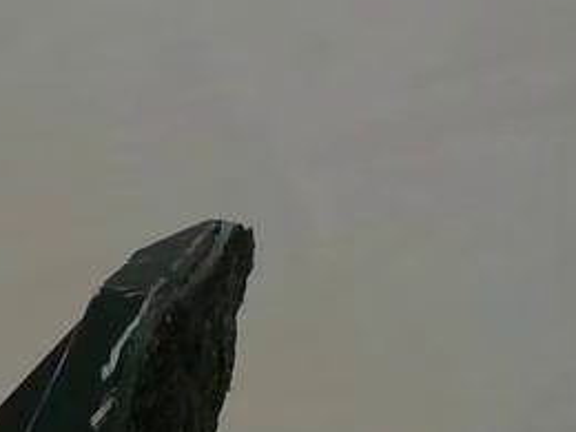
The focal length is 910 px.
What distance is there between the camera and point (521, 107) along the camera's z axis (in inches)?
12.21

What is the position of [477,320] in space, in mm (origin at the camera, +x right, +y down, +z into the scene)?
(55, 30, 263)

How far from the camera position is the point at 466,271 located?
0.273 metres

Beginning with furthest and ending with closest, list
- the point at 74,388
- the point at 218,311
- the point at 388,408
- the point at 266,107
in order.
the point at 266,107
the point at 388,408
the point at 218,311
the point at 74,388

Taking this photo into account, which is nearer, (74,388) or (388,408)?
(74,388)

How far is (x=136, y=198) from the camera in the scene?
0.942 feet

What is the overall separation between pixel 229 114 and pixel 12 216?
7.6 cm

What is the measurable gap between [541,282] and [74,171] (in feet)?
0.489

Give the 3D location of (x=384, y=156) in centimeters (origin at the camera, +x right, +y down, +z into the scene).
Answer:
(3.2, -2.0, 29.7)

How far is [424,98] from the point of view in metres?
0.312

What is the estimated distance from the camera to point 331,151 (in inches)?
11.74

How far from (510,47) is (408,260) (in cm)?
10.2

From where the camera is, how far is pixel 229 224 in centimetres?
11.0

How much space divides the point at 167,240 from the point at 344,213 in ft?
0.597

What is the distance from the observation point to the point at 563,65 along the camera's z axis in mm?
321

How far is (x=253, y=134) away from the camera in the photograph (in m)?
0.302

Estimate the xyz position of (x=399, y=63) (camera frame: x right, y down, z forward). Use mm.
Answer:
(40, -55, 322)

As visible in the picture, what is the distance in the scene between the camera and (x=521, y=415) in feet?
0.813

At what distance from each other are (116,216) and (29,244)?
26 millimetres

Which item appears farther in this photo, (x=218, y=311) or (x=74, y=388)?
(x=218, y=311)

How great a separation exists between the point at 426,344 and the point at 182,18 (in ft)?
0.504

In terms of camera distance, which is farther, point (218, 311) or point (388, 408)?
point (388, 408)

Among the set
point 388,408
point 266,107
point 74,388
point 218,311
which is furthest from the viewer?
point 266,107
